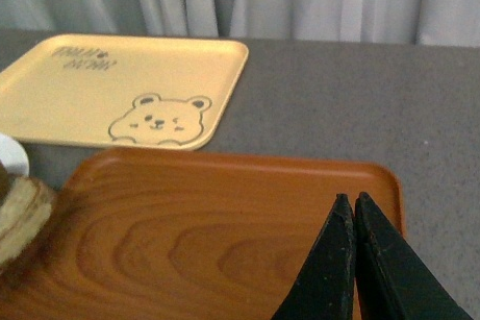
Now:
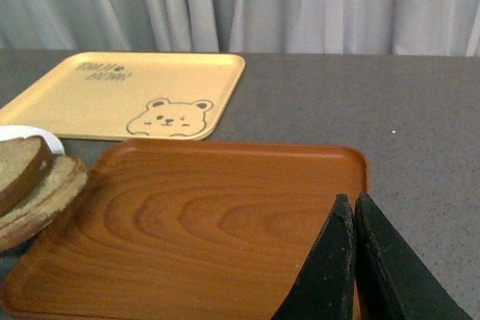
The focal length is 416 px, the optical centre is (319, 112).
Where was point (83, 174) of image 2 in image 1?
[47, 206]
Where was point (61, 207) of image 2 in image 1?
[15, 254]
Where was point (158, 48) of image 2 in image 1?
[148, 30]
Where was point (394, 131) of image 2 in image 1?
[426, 142]
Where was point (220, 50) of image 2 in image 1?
[219, 35]
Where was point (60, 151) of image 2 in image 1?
[23, 167]
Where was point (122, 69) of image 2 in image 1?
[106, 56]
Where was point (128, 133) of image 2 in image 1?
[110, 139]
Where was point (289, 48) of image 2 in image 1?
[300, 34]
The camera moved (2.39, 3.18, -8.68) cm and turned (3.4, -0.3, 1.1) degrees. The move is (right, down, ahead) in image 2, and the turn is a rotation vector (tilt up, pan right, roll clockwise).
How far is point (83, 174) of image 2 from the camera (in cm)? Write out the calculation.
In image 1: (47, 206)
Lens distortion: small
Without the rotation = (47, 206) rotated by (-3.4, 0.3, -1.1) degrees = (48, 237)
Parallax in y = 237 − 174 = 63 px
Pixels from centre = 237 − 112 = 125 px
Depth = (focal length × move down − pixels from centre × move ahead) ÷ parallax = (416 × 3.18 − 125 × (-8.68)) ÷ 63 = (1322.88 − (-1085)) ÷ 63 = 2407.88 ÷ 63 = 38.2 cm
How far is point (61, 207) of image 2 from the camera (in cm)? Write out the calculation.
In image 1: (15, 254)
Lens distortion: small
Without the rotation = (15, 254) rotated by (-3.4, 0.3, -1.1) degrees = (15, 288)
Parallax in y = 288 − 207 = 81 px
Pixels from centre = 288 − 112 = 176 px
Depth = (focal length × move down − pixels from centre × move ahead) ÷ parallax = (416 × 3.18 − 176 × (-8.68)) ÷ 81 = (1322.88 − (-1527.68)) ÷ 81 = 2850.56 ÷ 81 = 35.2 cm
